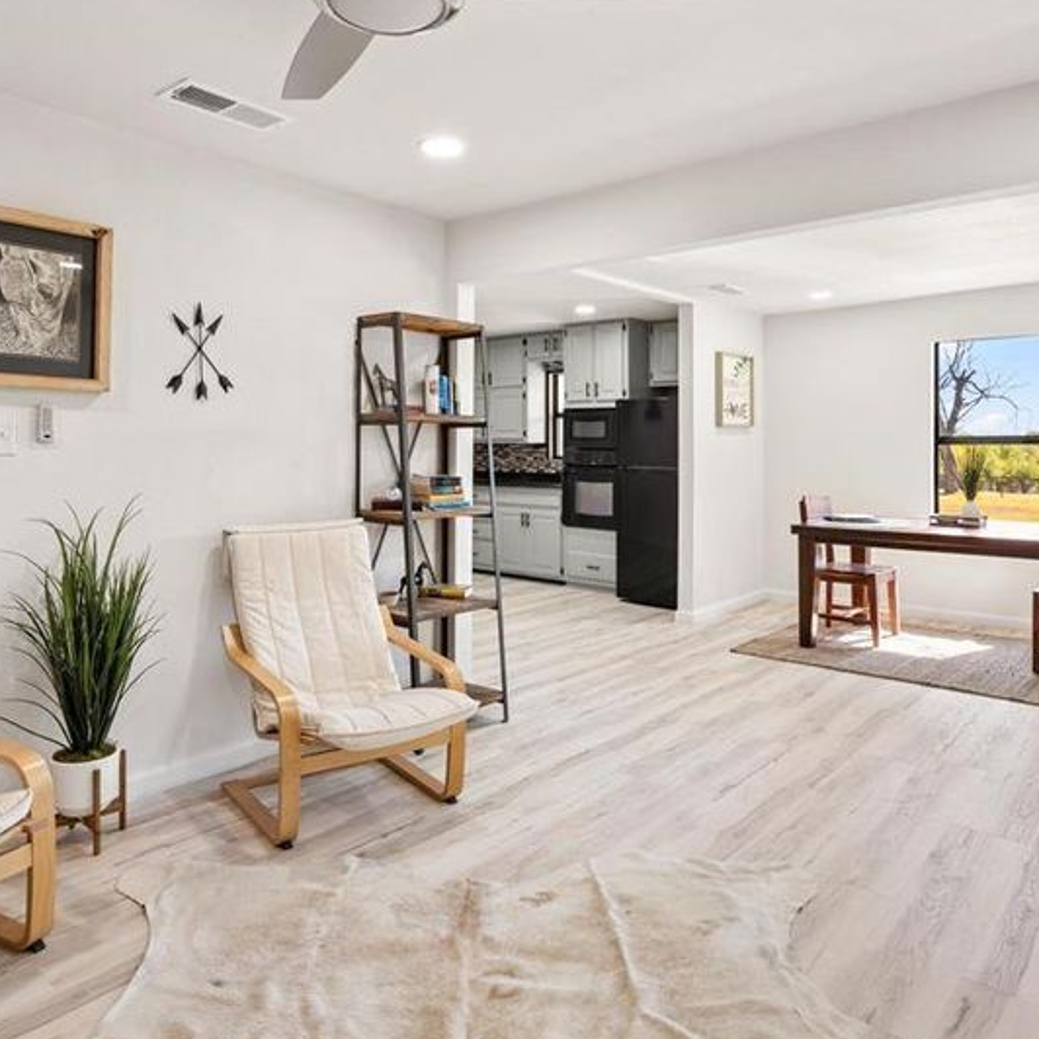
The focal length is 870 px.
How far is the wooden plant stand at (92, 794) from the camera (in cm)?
267.2
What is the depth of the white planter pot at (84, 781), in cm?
267.2
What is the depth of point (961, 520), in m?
5.21
